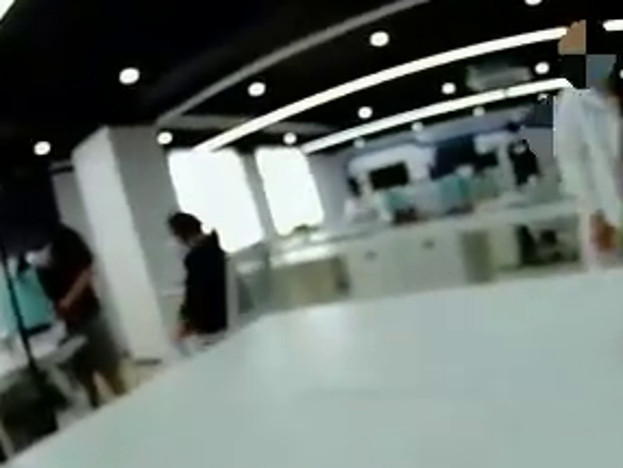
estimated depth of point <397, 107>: 210.2 inches
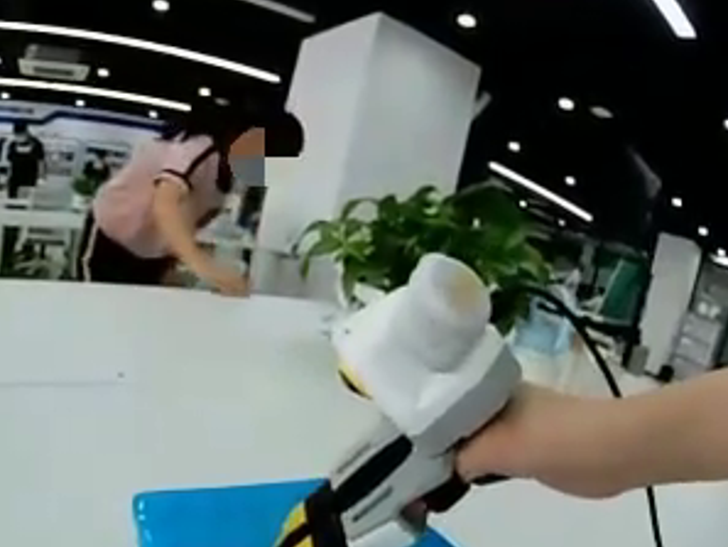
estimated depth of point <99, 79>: 181.0 inches
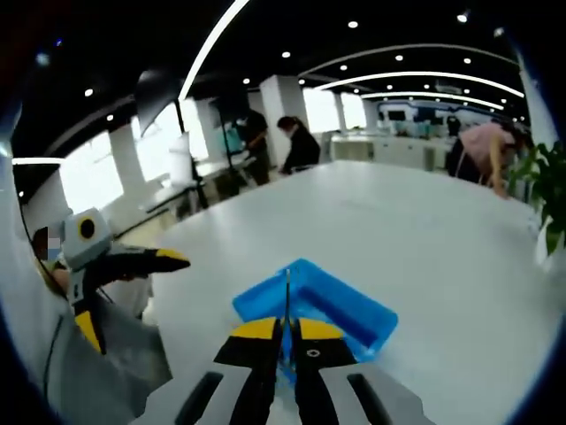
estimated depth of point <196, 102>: 118.8 inches
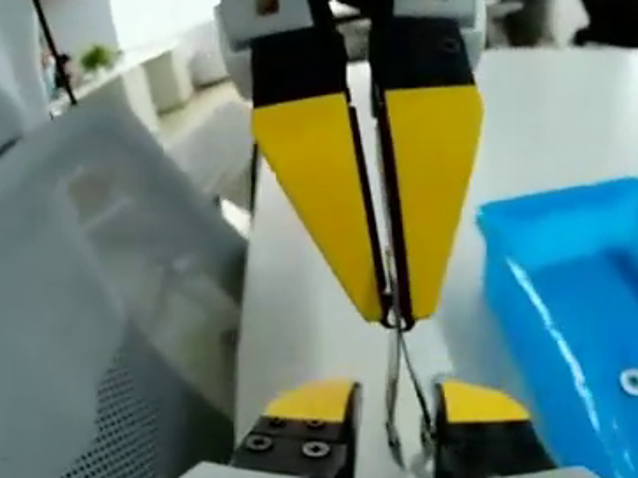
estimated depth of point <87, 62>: 105.4 inches
